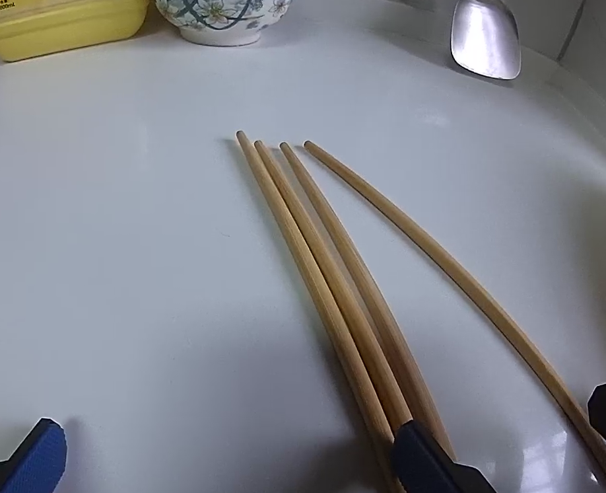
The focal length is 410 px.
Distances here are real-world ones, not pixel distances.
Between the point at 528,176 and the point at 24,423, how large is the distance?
0.323 meters

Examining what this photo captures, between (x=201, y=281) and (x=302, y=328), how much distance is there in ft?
0.133

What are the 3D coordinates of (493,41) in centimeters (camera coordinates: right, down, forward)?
(20.1, -21.3, 34.4)

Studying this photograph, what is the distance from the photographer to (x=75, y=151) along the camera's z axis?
181mm

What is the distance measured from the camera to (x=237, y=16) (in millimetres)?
260

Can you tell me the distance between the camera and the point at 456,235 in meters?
0.194

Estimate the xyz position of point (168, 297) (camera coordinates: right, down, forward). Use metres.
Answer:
(-0.048, 0.018, 0.137)

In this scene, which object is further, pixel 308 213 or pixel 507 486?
pixel 308 213

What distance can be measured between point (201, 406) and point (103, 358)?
1.43 inches

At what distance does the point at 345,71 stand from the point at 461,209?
15.5 cm

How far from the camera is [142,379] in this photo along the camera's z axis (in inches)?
4.53

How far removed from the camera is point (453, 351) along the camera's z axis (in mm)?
149

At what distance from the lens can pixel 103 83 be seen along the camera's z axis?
23.2 centimetres

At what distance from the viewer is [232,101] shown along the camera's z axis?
23.4 cm

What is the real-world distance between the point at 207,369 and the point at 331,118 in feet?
0.569

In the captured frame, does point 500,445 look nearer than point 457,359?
Yes

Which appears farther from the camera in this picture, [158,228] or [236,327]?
[158,228]

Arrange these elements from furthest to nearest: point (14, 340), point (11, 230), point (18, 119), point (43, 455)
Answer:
point (18, 119)
point (11, 230)
point (14, 340)
point (43, 455)

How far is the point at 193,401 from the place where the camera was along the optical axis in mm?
114

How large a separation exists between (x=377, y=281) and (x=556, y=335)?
3.97 inches

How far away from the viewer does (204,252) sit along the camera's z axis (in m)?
0.154

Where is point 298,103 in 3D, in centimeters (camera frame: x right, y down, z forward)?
(0.0, -9.0, 24.6)

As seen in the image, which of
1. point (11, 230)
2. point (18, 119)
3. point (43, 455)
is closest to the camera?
point (43, 455)
